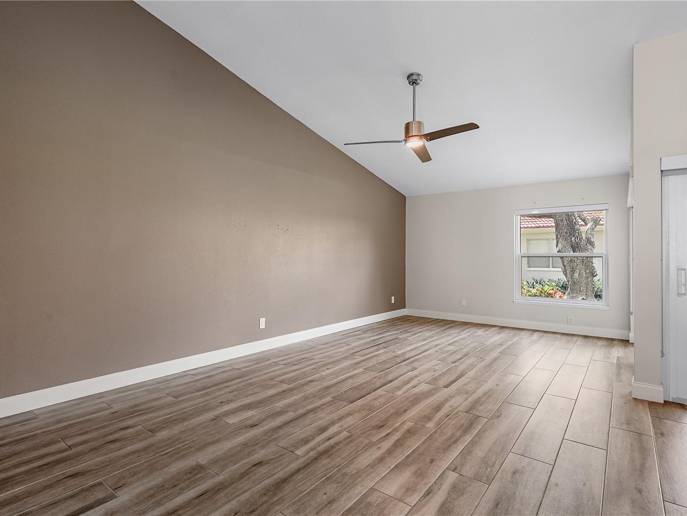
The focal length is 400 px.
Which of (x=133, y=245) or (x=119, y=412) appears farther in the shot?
(x=133, y=245)

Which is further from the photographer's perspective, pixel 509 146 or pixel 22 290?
pixel 509 146

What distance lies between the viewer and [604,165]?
5.32 m

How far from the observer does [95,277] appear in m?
3.37

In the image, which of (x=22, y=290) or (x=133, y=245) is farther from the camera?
(x=133, y=245)

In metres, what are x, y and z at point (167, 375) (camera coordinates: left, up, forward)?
(1.68, -1.13, 3.80)

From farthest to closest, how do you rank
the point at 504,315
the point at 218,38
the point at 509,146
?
the point at 504,315 → the point at 509,146 → the point at 218,38

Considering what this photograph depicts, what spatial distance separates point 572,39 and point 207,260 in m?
3.88

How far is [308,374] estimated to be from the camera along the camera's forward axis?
151 inches

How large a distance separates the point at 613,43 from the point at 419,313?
16.8 feet

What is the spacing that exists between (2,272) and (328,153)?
4.02 m

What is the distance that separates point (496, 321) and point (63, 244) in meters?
5.90

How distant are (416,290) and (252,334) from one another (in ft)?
12.3

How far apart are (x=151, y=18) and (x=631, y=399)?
17.7 feet

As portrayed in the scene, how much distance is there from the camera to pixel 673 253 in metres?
3.13

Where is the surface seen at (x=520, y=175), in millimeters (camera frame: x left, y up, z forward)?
(-2678, 1242, 5980)

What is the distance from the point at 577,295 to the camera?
19.7 feet

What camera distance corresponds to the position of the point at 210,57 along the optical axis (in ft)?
13.9

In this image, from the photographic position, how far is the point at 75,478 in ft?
7.03

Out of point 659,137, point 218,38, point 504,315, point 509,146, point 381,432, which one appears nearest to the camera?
point 381,432

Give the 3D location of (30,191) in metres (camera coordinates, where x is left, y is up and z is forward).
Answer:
(2.39, 0.51, 3.04)

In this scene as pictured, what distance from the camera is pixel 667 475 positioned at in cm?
217

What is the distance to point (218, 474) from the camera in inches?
85.7
